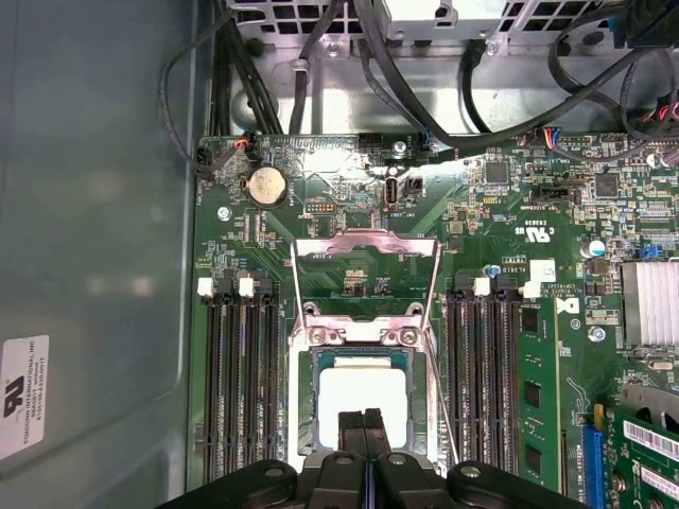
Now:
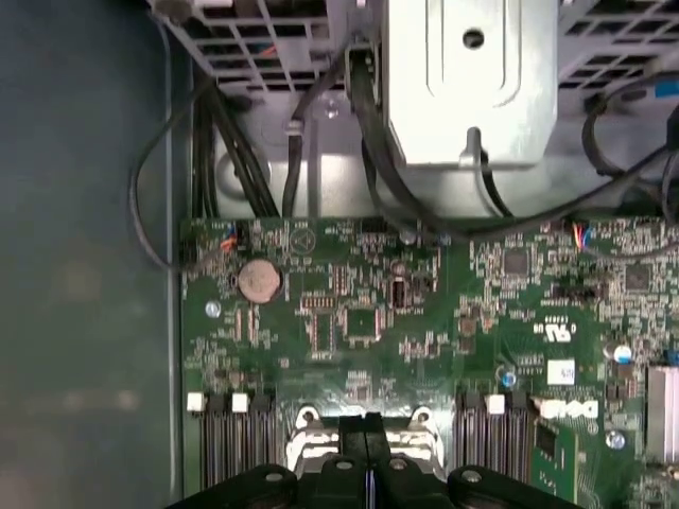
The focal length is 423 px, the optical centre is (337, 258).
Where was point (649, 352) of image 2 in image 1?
[622, 252]
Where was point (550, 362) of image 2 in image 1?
[532, 261]
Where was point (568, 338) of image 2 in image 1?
[547, 240]
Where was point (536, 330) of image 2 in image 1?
[517, 232]
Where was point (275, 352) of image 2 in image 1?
[279, 252]
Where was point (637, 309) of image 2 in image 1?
[608, 213]
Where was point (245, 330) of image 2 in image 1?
[253, 233]
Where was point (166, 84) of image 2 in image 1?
[193, 20]
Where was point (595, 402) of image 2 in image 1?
[576, 299]
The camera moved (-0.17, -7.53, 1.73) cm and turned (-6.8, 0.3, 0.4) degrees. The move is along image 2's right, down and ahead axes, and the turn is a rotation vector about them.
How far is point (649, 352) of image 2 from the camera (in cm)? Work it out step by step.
Match in image 1: (622, 252)
Lens distortion: small
Corrected for the turn = (622, 252) rotated by (6.8, -0.3, -0.4) degrees = (621, 200)
Shift in y = 200 − 352 = -152 px
Pixels from centre = 200 − 258 = -58 px
Depth = (focal length × move down − pixels from centre × move ahead) / shift = (423 × (-7.53) − (-58) × 1.73) / (-152) = (-3185.19 − (-100.34)) / (-152) = -3084.85 / (-152) = 20.3 cm
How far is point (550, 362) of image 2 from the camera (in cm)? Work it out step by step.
Match in image 1: (532, 261)
Lens distortion: small
Corrected for the turn = (532, 261) rotated by (6.8, -0.3, -0.4) degrees = (530, 209)
Shift in y = 209 − 362 = -153 px
Pixels from centre = 209 − 258 = -49 px
Depth = (focal length × move down − pixels from centre × move ahead) / shift = (423 × (-7.53) − (-49) × 1.73) / (-153) = (-3185.19 − (-84.77)) / (-153) = -3100.42 / (-153) = 20.3 cm
